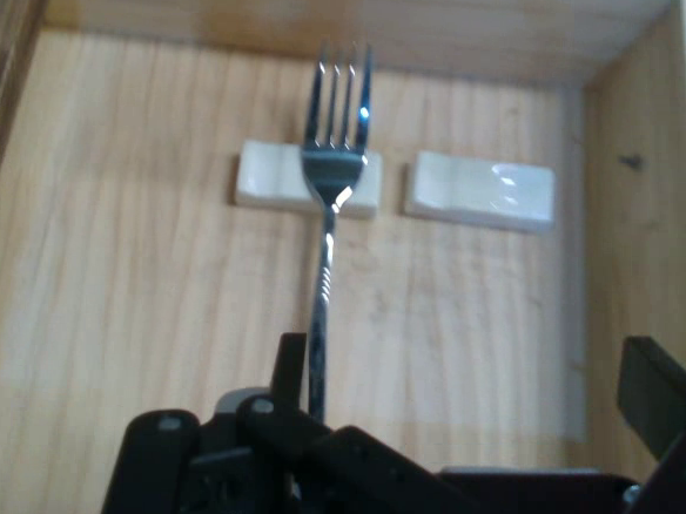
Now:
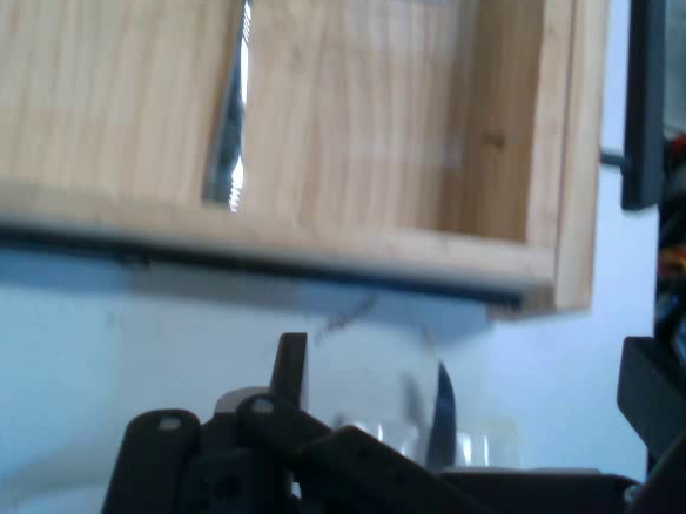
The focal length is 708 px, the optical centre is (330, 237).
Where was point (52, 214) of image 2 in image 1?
out of view
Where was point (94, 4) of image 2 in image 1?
[150, 255]
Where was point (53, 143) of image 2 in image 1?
[101, 430]
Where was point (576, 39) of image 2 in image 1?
out of view
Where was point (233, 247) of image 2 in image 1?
out of view
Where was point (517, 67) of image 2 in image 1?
[662, 339]
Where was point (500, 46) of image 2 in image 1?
[625, 296]
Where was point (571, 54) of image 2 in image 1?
out of view
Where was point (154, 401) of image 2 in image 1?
out of view
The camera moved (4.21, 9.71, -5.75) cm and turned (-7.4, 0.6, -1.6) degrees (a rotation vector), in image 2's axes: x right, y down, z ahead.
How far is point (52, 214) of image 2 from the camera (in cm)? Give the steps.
Same point in image 1: out of view, so can't triangulate
Depth by eye ≈ 30.7 cm
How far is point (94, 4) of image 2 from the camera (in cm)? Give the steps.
Same point in image 1: (150, 255)
Lens distortion: small
Corrected for the turn = (150, 255) rotated by (7.4, -0.6, 1.6) degrees = (142, 158)
Disparity in y = 158 − 4 = 154 px
Pixels from centre = 158 − 237 = -79 px
Depth = (focal length × move down − pixels from centre × move ahead) / disparity = (708 × 9.71 − (-79) × (-5.75)) / 154 = (6874.68 − 454.25) / 154 = 6420.43 / 154 = 41.7 cm
